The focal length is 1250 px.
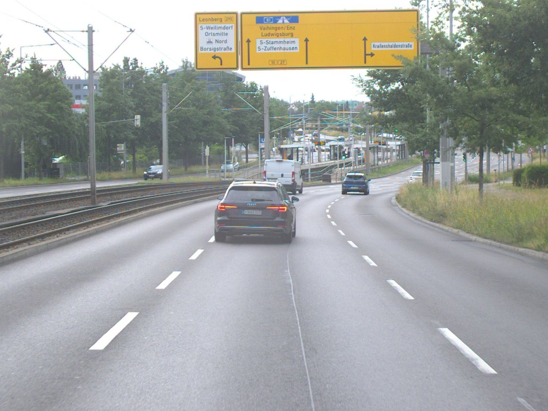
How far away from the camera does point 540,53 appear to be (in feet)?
87.4

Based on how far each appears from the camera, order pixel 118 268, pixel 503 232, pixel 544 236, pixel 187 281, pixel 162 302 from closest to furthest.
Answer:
pixel 162 302 < pixel 187 281 < pixel 118 268 < pixel 544 236 < pixel 503 232

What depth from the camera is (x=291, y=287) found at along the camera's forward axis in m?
17.6

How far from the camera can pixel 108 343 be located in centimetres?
1148

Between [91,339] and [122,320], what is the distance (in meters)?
1.44

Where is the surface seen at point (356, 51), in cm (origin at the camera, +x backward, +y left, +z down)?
(-5569, -366, -682)

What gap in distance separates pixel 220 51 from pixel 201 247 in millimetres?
31031

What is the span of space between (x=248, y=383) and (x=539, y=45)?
19.1 metres

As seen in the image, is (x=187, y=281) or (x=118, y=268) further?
(x=118, y=268)

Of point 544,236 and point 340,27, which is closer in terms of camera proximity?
point 544,236

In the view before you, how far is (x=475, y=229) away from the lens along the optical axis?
34477 millimetres

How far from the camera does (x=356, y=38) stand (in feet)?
183

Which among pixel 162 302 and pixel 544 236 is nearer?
pixel 162 302

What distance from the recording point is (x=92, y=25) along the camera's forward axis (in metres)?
53.2

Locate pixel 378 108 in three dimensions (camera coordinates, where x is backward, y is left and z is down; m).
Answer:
(-77.15, -6.44, -5.96)

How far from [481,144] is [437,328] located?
27.6m

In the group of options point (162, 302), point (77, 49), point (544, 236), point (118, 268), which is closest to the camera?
point (162, 302)

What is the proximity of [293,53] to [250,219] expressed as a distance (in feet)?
96.3

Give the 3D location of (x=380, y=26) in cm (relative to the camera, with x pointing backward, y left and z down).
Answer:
(-5552, -474, -787)

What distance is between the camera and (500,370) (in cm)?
1013

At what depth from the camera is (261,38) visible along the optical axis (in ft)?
184

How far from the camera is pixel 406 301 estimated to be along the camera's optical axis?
50.8 ft

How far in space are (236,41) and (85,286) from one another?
130ft
